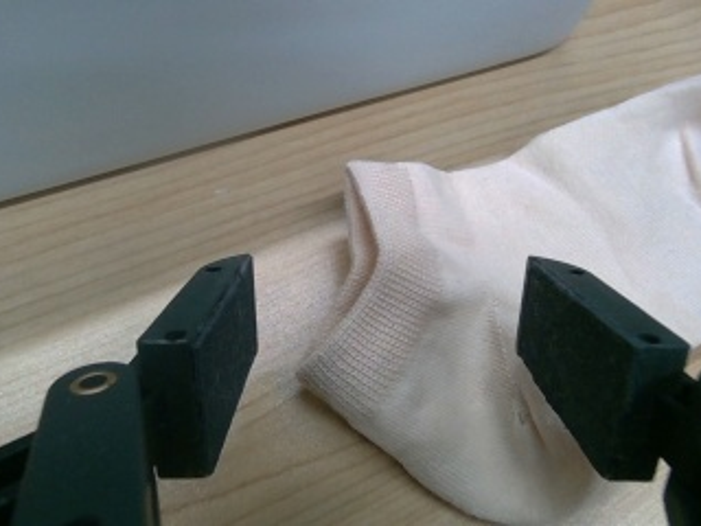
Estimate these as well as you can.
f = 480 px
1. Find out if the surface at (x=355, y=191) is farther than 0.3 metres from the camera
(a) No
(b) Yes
(a) No
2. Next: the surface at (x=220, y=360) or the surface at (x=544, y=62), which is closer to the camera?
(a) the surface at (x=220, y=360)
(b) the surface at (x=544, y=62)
(a) the surface at (x=220, y=360)
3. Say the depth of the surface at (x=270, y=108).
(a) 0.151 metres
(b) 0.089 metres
(a) 0.151 metres
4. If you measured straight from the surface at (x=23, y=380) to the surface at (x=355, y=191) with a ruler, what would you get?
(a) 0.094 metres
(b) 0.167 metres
(a) 0.094 metres
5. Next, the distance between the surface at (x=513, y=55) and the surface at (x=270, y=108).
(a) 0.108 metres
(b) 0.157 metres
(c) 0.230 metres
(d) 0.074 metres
(a) 0.108 metres
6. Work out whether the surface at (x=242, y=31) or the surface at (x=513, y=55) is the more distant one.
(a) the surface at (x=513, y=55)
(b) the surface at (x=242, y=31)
(a) the surface at (x=513, y=55)
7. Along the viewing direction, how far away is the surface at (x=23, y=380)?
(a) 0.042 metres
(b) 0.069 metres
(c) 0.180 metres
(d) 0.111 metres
(d) 0.111 metres
